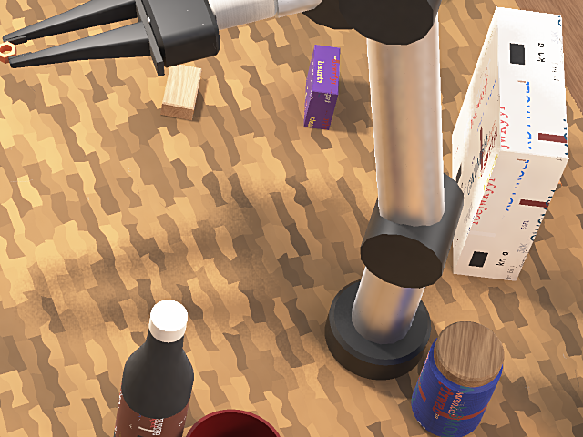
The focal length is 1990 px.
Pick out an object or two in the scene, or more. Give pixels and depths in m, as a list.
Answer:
- bottle [157,379]: 1.648 m
- box [509,143]: 1.798 m

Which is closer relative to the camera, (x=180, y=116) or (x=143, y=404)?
(x=143, y=404)

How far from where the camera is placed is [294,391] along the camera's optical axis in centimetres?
185.2

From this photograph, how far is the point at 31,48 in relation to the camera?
6.699 ft

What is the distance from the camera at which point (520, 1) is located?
343.2 centimetres

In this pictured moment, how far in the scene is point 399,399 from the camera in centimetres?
186.4

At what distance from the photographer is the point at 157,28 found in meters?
1.71

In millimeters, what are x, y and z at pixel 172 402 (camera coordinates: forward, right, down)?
(1666, -100, 154)

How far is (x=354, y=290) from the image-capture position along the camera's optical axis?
74.19 inches

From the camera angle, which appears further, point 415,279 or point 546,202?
point 546,202

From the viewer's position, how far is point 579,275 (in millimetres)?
1977

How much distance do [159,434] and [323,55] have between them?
1.609ft

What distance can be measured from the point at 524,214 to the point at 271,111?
1.026 feet

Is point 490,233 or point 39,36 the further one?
point 490,233

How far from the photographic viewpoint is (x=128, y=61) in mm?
2051

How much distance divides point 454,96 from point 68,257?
45.8cm

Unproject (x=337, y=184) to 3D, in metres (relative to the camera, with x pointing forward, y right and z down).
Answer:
(1.999, 0.046, -0.034)

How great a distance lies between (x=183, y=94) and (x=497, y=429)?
1.531ft
